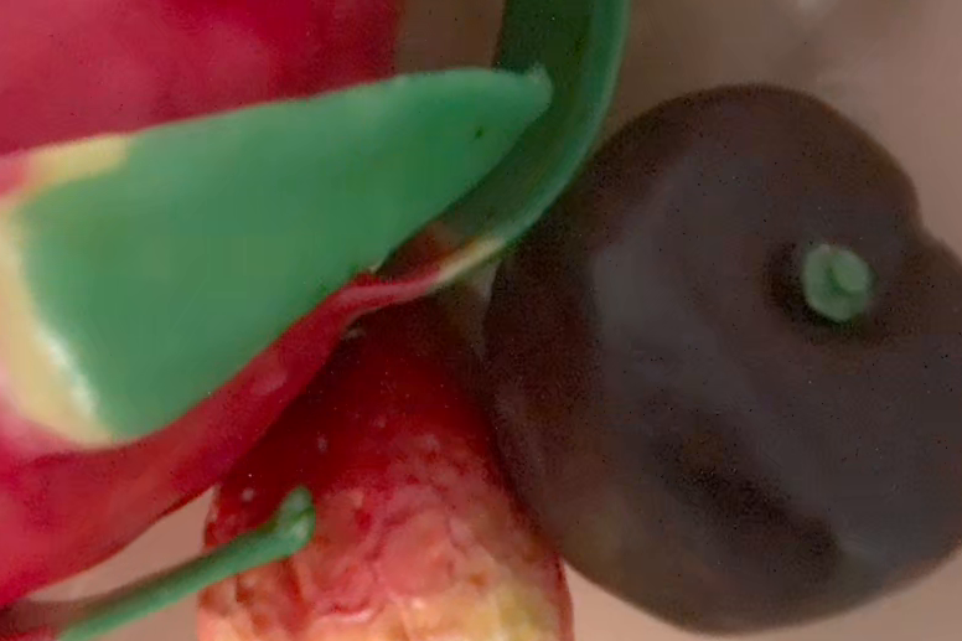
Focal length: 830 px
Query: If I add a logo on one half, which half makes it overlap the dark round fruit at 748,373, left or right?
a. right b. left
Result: a
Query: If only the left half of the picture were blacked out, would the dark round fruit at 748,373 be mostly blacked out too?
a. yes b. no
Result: b
